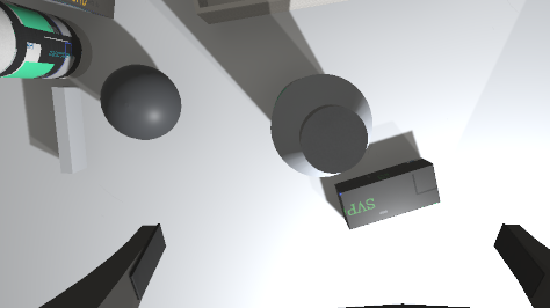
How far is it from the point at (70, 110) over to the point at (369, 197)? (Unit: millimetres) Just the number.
256
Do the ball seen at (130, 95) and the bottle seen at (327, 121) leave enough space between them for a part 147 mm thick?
no
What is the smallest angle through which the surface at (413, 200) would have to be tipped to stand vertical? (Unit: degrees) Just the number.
90
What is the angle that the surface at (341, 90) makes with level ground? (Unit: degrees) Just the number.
63
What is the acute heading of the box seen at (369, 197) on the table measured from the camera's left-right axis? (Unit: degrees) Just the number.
18
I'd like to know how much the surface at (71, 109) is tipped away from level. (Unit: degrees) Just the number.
88
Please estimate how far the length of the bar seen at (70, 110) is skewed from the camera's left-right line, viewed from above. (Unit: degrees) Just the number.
86
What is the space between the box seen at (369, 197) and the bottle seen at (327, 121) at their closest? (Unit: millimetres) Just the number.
41
